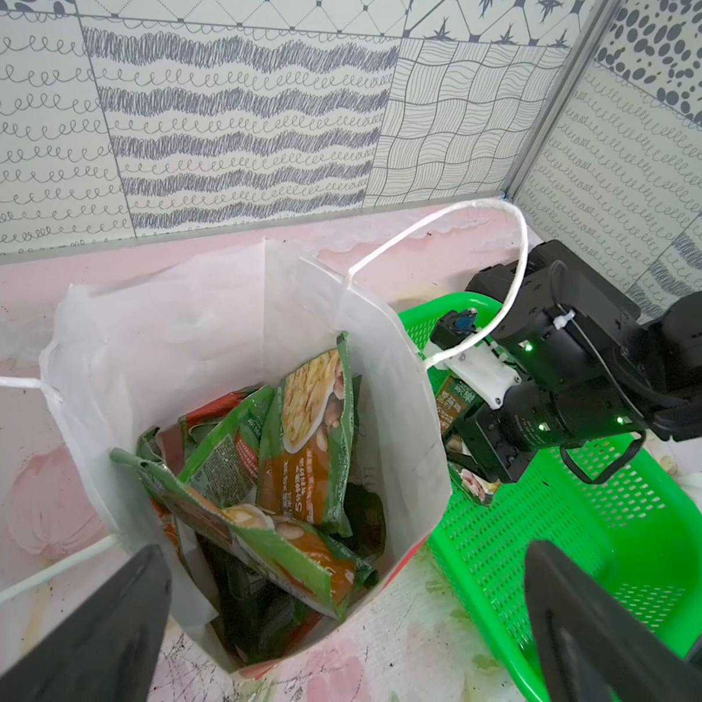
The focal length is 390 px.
In the gripper's forward direction, the gap from the tips to the packet near (309, 422) measures 0.17 meters.
The lateral move that lines the hand up with the packet near (309, 422) is 0.03 meters to the left.
